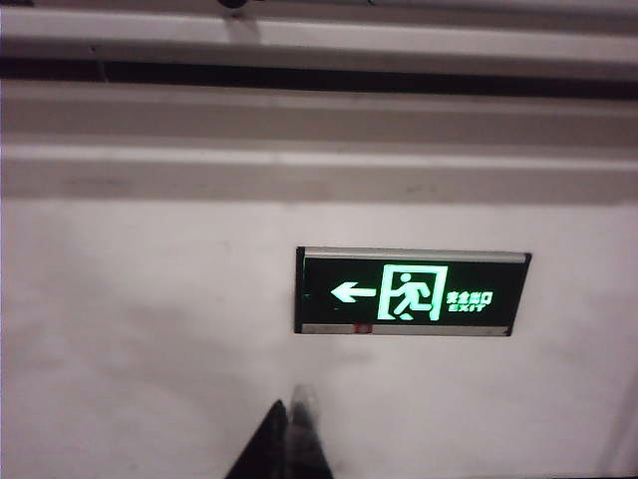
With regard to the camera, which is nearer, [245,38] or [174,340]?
[245,38]

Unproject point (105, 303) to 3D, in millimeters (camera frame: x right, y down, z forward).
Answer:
(-166, 50, 344)

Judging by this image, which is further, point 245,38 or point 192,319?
point 192,319

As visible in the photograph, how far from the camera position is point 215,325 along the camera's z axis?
354 mm

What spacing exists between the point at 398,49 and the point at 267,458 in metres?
0.22

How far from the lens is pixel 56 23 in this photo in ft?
0.74

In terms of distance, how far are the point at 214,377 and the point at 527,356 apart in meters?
0.26

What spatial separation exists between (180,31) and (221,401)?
0.28 meters

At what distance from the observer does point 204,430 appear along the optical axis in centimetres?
38.9

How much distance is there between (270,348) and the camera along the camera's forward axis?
36.3 cm

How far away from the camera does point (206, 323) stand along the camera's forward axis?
353mm

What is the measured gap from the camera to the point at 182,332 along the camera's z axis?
355 mm

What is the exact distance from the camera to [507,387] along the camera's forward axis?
38.9 cm

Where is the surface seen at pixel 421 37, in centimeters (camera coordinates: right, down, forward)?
(5.1, -10.5, 23.9)

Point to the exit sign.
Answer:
(411, 291)

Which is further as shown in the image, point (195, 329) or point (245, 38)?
point (195, 329)

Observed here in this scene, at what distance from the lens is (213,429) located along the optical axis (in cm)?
38.9

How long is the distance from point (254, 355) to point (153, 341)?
8.0cm
